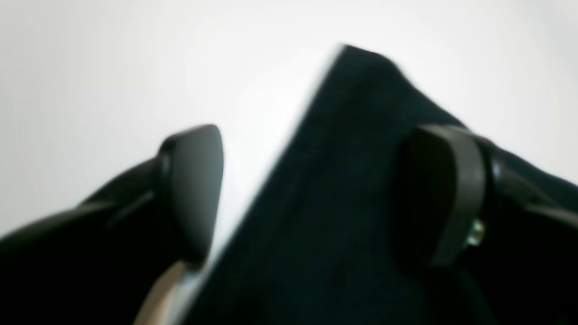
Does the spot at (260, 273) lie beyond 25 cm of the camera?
no
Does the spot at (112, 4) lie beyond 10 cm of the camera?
yes
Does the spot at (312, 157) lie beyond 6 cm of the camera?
yes
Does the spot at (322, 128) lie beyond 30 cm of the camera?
no
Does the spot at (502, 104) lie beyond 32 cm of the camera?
no
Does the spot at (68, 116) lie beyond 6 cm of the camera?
yes
